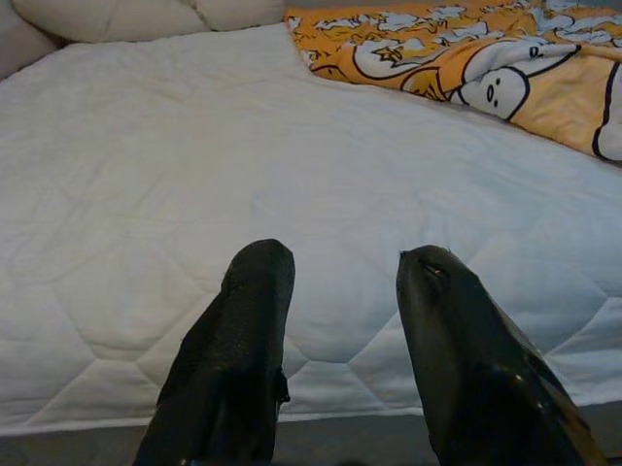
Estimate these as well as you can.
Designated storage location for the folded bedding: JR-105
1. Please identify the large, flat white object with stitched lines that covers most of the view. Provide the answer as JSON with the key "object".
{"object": "quilted mattress pad"}
2. Could you tell me how far apart the surface at x=211, y=32 and the white quilt located at x=293, y=175 really are? Roughly is fine.
around 92cm
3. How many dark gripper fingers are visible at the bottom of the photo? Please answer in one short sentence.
There are two dark gripper fingers visible.
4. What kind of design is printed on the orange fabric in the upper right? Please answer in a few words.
White cartoon characters with black outlines
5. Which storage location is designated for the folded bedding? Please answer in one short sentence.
The designated storage location is JR-105.
6. I'm trying to figure out if the white quilt located at x=293, y=175 or the surface at x=563, y=313 is closer to the camera. Which?
the surface at x=563, y=313
